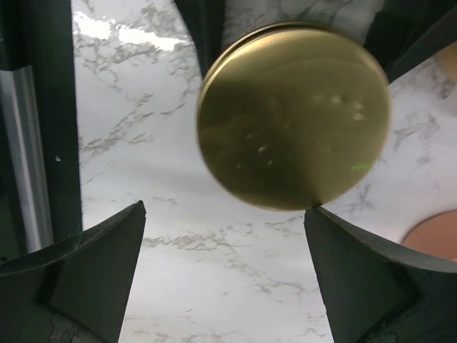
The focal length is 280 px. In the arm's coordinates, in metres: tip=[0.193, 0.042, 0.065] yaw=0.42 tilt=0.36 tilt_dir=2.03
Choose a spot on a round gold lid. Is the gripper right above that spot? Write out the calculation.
Round gold lid: pixel (294, 101)
Going straight down, the gripper lands at: (225, 161)
Offset right in the picture ≈ 0.029 m
Offset up in the picture ≈ 0.060 m
Picture right, in the arm's axes = (cos(yaw), sin(yaw)) = (cos(0.42), sin(0.42)) = (0.913, 0.408)
Picture up, in the arm's axes = (-sin(yaw), cos(yaw)) = (-0.408, 0.913)
Move = offset right × picture right + offset up × picture up = 0.029 × (0.913, 0.408) + 0.060 × (-0.408, 0.913) = (0.002, 0.067) m
Goal = tip + move = (0.193, 0.042) + (0.002, 0.067) = (0.195, 0.109) m
Length of the move = √(0.002² + 0.067²) = 0.067 m
Lined up (within 0.02 m)? 0.067 ≥ 0.02, so no
